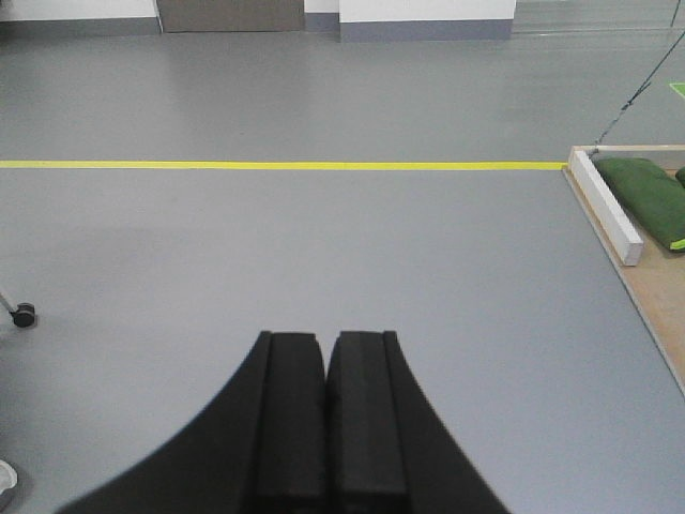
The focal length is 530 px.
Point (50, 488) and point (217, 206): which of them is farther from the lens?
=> point (217, 206)
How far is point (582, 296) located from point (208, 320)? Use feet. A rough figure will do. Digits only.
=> 3
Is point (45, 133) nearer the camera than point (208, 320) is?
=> No.
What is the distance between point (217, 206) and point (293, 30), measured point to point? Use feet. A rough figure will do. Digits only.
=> 7
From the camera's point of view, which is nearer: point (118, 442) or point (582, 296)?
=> point (118, 442)
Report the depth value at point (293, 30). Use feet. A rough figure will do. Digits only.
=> 11
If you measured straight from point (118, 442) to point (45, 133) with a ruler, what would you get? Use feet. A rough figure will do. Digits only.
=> 6
